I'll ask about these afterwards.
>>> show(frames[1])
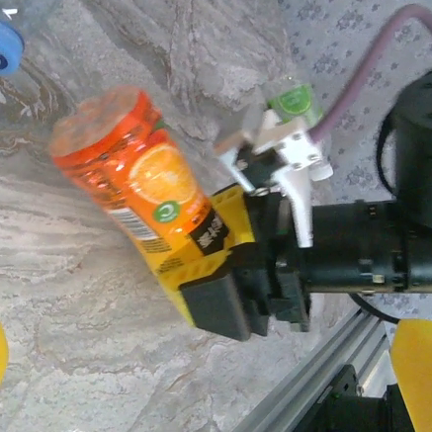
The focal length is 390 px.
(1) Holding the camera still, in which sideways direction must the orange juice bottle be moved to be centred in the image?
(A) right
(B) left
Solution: A
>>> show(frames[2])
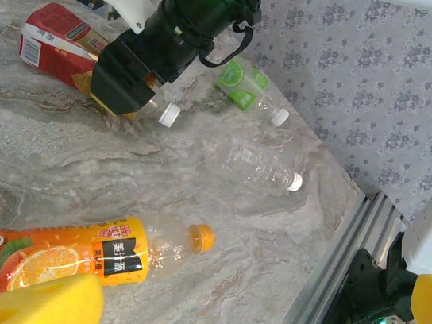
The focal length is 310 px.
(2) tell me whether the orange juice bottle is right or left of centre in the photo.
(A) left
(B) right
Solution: A
